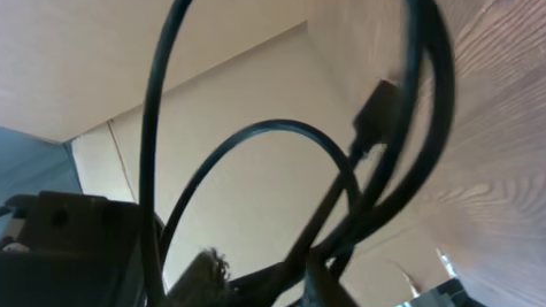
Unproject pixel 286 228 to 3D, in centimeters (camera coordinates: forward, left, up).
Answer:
(99.6, -3.6, -19.6)

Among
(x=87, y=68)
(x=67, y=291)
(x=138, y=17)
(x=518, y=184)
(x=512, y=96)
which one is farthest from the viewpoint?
(x=87, y=68)

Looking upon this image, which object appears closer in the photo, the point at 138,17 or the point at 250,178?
the point at 138,17

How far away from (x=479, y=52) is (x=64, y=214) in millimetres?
392

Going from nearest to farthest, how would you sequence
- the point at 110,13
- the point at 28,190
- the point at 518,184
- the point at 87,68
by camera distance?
the point at 518,184 → the point at 110,13 → the point at 87,68 → the point at 28,190

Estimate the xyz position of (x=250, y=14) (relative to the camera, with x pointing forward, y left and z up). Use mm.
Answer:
(856, 54, 325)

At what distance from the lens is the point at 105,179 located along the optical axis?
3.614 ft

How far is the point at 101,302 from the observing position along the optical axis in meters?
0.10

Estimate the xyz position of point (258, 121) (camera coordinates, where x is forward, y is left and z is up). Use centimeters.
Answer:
(107.2, 4.3, 9.3)

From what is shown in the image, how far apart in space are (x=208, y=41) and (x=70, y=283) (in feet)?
2.80

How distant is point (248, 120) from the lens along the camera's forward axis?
1.06 meters

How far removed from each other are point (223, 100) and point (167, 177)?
10.78 inches

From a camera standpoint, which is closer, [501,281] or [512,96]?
[512,96]

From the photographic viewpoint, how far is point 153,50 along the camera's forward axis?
0.82 meters

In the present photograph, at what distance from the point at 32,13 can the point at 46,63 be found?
14.3cm

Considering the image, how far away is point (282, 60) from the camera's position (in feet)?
3.51

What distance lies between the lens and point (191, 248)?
102.7 centimetres

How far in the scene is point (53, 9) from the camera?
22.99 inches

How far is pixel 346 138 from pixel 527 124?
0.65 meters

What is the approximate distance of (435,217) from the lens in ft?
2.73

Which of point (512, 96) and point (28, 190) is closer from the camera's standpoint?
point (512, 96)

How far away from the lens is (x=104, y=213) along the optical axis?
13.0cm

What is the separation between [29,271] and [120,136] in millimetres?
1111
